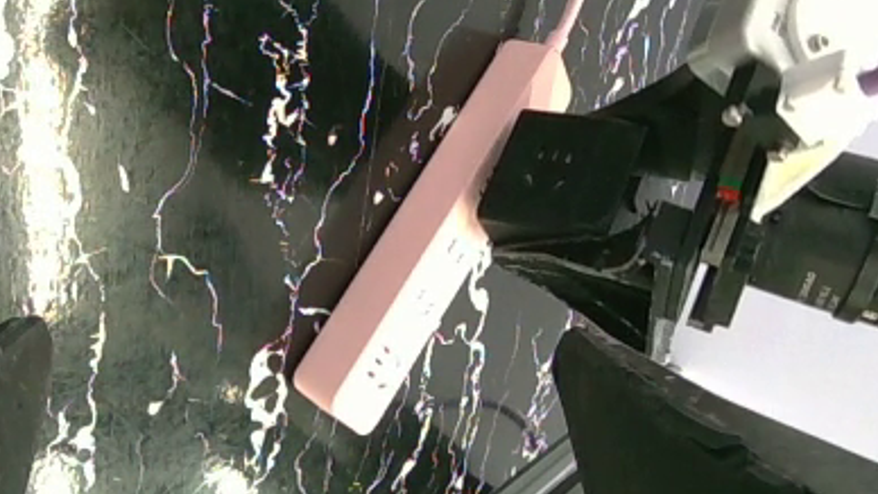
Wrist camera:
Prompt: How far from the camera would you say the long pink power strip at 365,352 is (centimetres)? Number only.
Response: 38.0

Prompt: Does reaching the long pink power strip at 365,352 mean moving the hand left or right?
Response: right

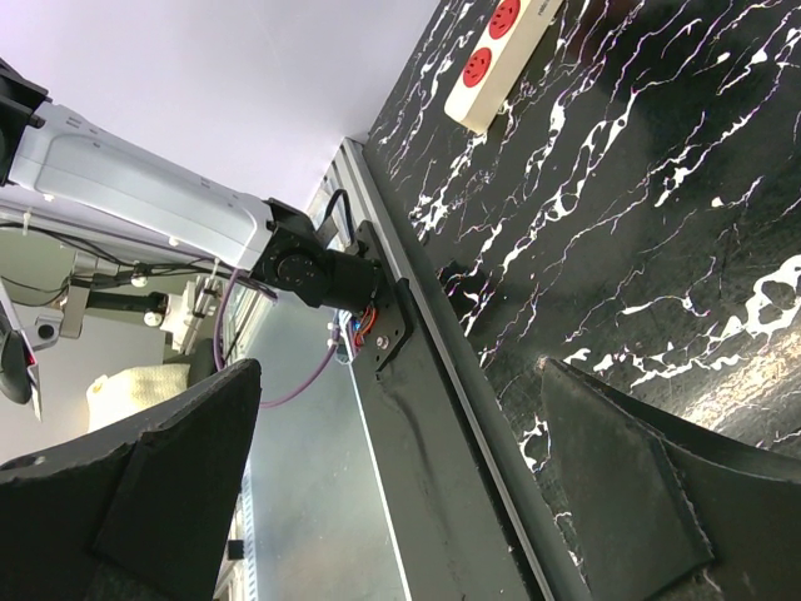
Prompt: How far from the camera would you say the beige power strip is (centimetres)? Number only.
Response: 41.5

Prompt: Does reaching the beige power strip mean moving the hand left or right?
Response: right

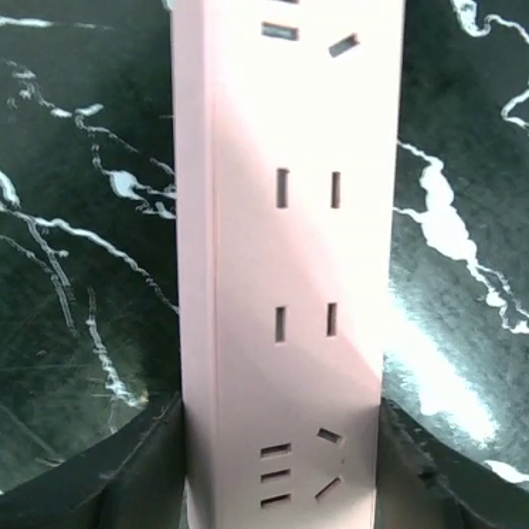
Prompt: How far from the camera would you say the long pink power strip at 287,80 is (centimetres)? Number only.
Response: 10.6

